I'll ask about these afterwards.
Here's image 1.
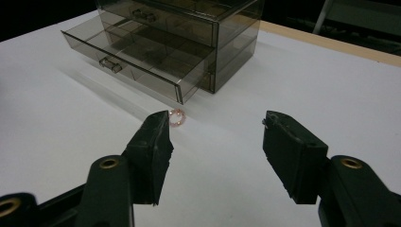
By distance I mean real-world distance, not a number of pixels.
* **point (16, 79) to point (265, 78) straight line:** 0.39 m
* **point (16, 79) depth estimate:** 0.32 m
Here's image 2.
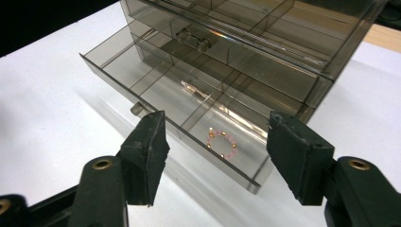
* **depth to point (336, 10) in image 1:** 1.29 m
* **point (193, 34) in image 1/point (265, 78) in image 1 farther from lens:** point (265, 78) in image 1
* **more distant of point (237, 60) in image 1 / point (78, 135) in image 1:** point (237, 60) in image 1
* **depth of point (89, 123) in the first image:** 0.26 m
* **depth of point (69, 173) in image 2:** 0.21 m
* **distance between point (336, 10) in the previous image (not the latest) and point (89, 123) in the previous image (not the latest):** 1.59 m
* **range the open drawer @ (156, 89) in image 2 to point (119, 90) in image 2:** 0.06 m
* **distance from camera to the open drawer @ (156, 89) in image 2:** 0.27 m
